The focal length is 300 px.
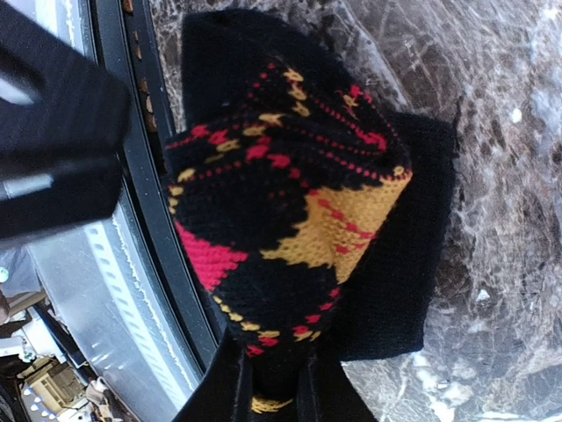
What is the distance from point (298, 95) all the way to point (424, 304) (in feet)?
0.202

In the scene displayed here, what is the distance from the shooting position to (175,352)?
176 millimetres

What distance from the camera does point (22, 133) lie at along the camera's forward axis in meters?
0.030

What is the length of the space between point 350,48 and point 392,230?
45 mm

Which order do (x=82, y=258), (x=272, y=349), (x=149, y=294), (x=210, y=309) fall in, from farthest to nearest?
(x=82, y=258), (x=149, y=294), (x=210, y=309), (x=272, y=349)

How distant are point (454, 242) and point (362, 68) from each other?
0.161 feet

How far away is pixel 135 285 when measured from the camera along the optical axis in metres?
0.165

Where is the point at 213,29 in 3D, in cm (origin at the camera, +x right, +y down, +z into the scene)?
(-1.4, -4.3, 6.1)

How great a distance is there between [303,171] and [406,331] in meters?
0.057

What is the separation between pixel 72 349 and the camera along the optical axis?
48.2cm

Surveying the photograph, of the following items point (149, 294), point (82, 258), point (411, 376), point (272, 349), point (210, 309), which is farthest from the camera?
point (82, 258)

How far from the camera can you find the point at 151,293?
16.1 cm

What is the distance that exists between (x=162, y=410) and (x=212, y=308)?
250 mm

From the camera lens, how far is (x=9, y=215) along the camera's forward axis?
44mm

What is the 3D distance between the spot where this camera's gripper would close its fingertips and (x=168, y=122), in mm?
79

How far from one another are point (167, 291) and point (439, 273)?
135 mm

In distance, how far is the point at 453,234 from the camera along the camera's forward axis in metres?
0.067

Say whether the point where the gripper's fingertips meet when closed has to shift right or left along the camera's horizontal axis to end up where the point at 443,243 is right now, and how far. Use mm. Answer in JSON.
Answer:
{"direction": "right", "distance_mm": 41}

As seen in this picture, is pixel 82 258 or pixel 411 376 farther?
pixel 82 258

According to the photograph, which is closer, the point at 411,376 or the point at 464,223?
the point at 464,223

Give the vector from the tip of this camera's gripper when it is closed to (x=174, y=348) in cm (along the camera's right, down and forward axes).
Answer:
(-6.5, 5.9, 9.5)

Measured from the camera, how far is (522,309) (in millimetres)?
60

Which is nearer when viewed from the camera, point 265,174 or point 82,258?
point 265,174

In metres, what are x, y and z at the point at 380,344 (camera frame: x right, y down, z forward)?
(0.031, 0.037, 0.076)

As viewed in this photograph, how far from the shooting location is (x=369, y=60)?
0.063 meters

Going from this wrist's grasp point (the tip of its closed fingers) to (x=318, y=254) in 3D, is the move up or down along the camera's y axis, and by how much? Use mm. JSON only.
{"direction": "up", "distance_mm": 23}

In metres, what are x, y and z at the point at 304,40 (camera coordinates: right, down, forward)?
(0.008, -0.041, 0.064)
